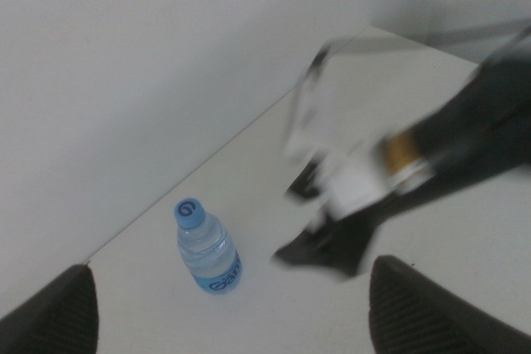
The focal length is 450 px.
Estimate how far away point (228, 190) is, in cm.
71.6
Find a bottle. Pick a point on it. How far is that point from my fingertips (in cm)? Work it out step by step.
Where the fingertips would meet: at (232, 295), depth ≈ 11.9 cm
Bottle: at (209, 247), depth ≈ 51.6 cm
Forward = object depth - fingertip depth = 51.6 - 11.9 = 39.7 cm
Right of the fingertips ≈ -1.3 cm
Down from the fingertips ≈ 4.8 cm
Straight-line distance = √(forward² + right² + down²) = √(39.7² + (-1.3)² + 4.8²) = 40.0 cm
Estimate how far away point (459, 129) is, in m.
0.27
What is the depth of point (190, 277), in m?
0.64
